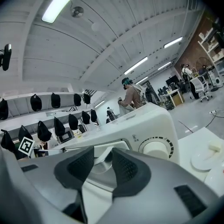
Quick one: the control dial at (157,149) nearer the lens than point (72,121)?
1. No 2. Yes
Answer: 2.
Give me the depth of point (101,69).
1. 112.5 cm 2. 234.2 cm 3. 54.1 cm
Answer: 2.
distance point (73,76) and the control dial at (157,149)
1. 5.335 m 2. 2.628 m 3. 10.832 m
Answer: 2.
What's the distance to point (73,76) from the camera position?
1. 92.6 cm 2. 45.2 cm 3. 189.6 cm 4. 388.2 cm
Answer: 3.
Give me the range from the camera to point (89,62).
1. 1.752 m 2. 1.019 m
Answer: 1.
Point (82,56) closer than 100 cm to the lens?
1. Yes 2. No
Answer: 2.
